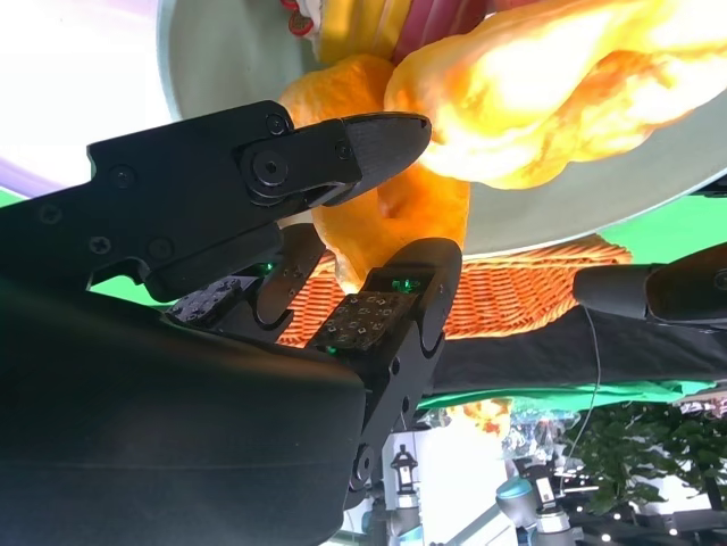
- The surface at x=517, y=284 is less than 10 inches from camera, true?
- no
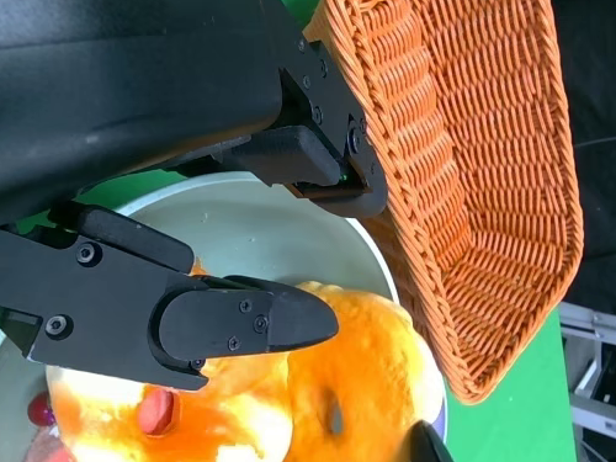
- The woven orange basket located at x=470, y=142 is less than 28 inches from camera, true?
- yes
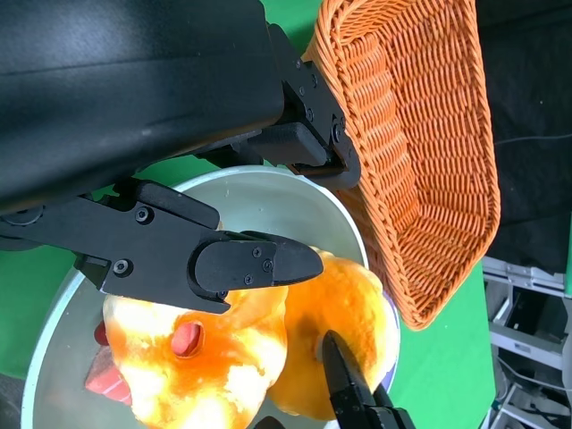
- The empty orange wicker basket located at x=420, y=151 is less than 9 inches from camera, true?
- no
